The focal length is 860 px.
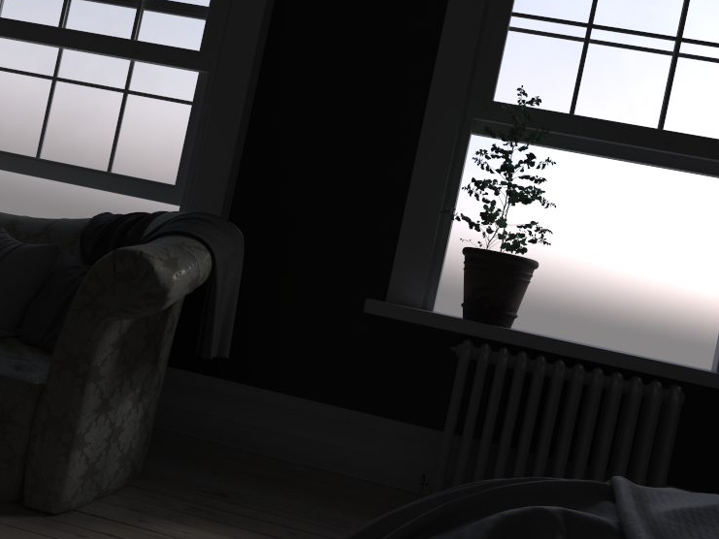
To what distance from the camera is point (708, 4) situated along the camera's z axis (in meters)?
4.16

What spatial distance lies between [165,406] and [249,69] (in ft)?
6.00

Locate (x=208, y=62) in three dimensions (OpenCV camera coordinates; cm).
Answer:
(-80, -109, 453)

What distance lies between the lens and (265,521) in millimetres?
3346

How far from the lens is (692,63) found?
416 cm

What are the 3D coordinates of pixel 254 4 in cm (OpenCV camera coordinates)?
(-54, -138, 447)

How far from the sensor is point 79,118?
471cm

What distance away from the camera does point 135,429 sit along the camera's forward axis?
3348mm

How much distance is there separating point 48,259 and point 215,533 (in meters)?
1.40

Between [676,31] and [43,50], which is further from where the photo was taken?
[43,50]

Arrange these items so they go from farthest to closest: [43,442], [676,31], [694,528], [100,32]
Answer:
[100,32] > [676,31] > [43,442] > [694,528]

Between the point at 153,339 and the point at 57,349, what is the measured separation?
0.46 m

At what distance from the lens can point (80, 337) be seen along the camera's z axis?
290 cm

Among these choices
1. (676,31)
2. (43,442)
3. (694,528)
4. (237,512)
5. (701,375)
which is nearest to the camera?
(694,528)

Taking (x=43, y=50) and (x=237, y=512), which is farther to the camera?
(x=43, y=50)

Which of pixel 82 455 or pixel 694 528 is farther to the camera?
pixel 82 455

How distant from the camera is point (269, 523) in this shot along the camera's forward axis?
3.33 metres

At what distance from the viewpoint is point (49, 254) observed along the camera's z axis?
3.64 meters

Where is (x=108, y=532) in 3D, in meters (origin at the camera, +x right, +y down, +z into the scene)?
(-0.83, 0.87, 2.85)

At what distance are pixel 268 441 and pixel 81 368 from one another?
5.64 feet

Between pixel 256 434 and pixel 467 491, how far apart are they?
9.26ft

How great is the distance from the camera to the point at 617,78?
4.21 metres

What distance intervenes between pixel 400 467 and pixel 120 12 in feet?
9.31
